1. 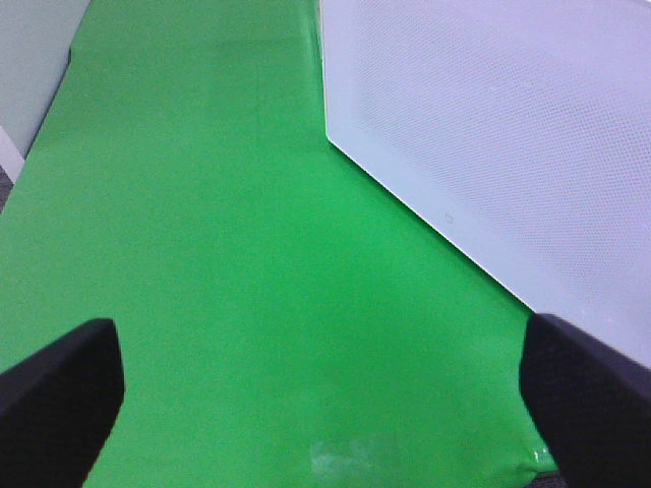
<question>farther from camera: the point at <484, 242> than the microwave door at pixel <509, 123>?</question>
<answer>Yes.</answer>
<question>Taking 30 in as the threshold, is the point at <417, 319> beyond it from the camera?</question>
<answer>No.</answer>
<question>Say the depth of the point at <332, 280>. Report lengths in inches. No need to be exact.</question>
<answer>18 in.</answer>
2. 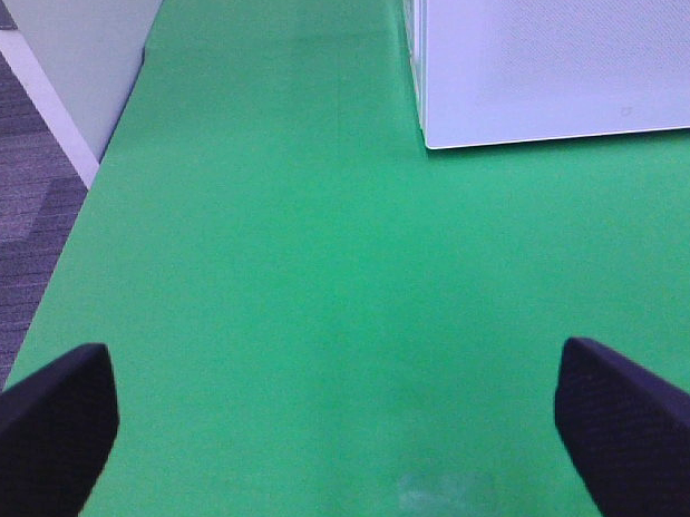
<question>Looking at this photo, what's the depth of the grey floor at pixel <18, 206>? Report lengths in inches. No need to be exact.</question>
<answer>78 in.</answer>
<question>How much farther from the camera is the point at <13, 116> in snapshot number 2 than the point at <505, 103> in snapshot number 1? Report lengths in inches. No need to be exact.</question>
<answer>81 in.</answer>
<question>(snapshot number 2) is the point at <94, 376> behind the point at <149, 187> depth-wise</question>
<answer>No.</answer>
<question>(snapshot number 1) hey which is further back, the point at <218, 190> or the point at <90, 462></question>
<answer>The point at <218, 190>.</answer>
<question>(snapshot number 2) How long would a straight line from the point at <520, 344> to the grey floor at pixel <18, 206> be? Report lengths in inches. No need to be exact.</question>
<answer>82 in.</answer>
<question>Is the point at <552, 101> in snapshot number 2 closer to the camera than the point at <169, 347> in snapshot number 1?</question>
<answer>No.</answer>
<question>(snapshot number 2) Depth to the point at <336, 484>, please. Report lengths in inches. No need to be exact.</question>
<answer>14 in.</answer>
